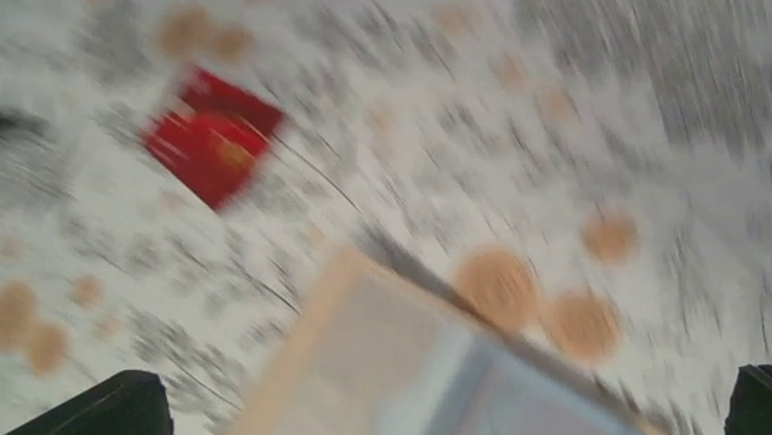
> How far does the hand have to reach forward to get level with the red credit card (mm)?
246
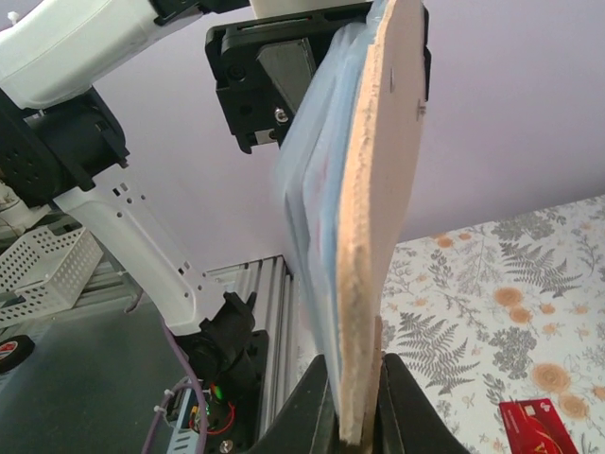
> How far does the hand have to reach forward to get level with the red credit card (mm)?
230
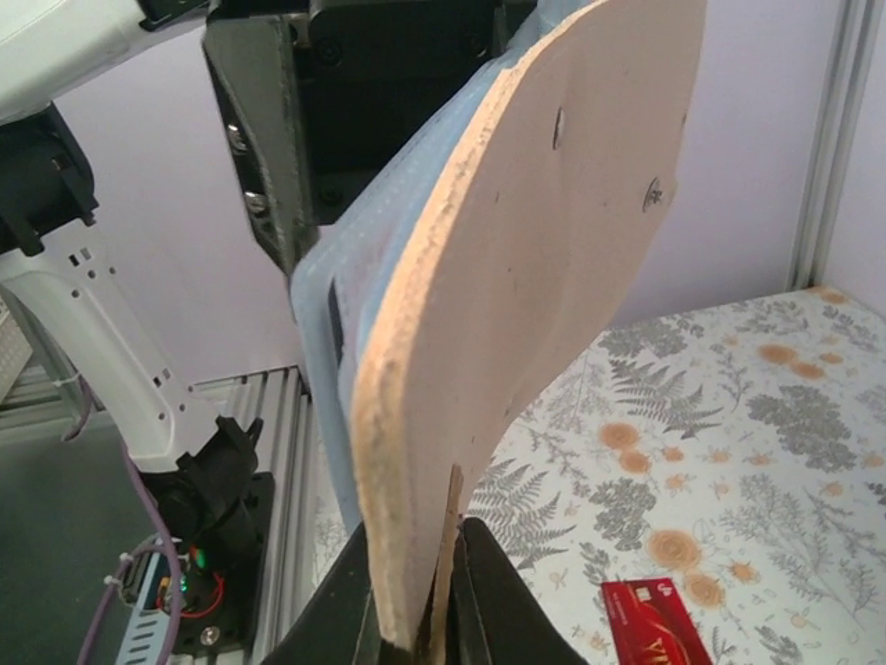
> How far does the hand have to reach forward to get level with the red credit card (mm)?
244
